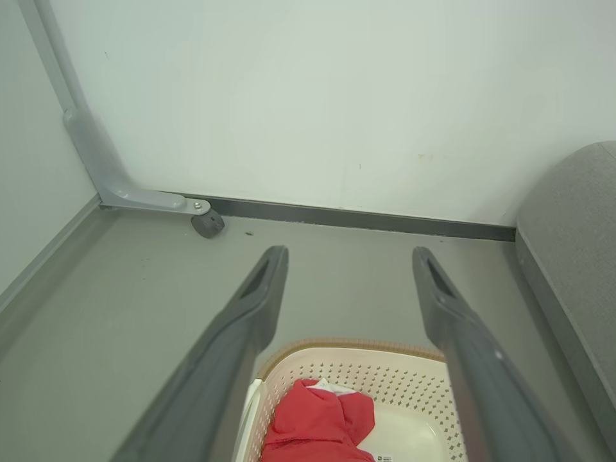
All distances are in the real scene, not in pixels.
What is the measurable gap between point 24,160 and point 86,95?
0.171 metres

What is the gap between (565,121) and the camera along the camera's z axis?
527mm

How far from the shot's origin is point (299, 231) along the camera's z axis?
2.408ft

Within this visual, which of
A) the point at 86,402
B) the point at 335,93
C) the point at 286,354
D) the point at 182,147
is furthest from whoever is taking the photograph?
the point at 182,147

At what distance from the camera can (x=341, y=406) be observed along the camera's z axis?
1.373 feet

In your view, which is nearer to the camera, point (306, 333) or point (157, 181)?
point (306, 333)

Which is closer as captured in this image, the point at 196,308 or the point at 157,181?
the point at 196,308

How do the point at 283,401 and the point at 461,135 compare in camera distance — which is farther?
the point at 461,135

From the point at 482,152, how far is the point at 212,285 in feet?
1.953

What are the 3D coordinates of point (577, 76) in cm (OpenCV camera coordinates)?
(46.2, -26.9, 47.3)

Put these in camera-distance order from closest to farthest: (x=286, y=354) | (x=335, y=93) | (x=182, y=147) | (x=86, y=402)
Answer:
1. (x=286, y=354)
2. (x=86, y=402)
3. (x=335, y=93)
4. (x=182, y=147)

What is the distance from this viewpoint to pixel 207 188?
28.36 inches

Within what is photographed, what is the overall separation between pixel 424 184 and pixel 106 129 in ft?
2.129

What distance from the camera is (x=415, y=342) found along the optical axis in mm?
542

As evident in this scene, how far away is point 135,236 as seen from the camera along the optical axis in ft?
2.257

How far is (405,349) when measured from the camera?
0.385 m

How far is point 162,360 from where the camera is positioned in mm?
503

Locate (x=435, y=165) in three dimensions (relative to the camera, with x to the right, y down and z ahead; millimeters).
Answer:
(266, -137, 623)

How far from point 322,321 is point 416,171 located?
363 millimetres

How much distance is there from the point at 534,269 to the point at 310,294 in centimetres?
45.4

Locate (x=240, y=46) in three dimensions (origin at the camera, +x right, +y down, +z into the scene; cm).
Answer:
(-10.7, -29.7, 52.0)

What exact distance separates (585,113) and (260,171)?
0.643m

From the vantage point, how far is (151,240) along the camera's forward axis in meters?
0.683
